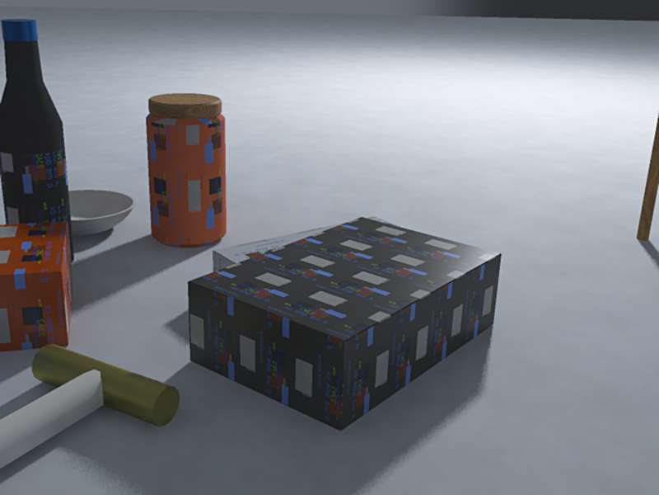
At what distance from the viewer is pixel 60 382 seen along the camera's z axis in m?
0.530

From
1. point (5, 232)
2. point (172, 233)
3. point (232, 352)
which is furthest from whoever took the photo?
point (172, 233)

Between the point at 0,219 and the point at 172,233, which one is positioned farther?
the point at 0,219

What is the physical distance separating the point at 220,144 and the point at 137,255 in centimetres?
14.2

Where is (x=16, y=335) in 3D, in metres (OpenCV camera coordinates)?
(-0.239, 0.067, 0.591)

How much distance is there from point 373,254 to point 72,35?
272.5 centimetres

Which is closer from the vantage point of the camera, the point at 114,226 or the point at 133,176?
the point at 114,226

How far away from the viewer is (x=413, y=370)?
0.568 m

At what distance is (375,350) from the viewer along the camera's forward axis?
0.516 m

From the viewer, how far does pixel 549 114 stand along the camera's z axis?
5.523 feet

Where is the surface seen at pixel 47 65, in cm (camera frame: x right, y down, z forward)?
(-78.9, -50.8, 216.5)

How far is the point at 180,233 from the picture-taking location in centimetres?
81.0

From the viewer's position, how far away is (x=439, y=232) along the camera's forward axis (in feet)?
2.951

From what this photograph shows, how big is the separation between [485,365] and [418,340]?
0.072m

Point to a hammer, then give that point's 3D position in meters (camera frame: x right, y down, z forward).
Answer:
(81,398), at (-0.159, 0.097, 0.497)

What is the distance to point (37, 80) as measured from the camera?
70.6 centimetres

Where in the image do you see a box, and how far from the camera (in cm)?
(342,315), 51.9 cm

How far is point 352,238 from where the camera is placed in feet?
2.186

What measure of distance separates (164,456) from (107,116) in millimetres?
1134
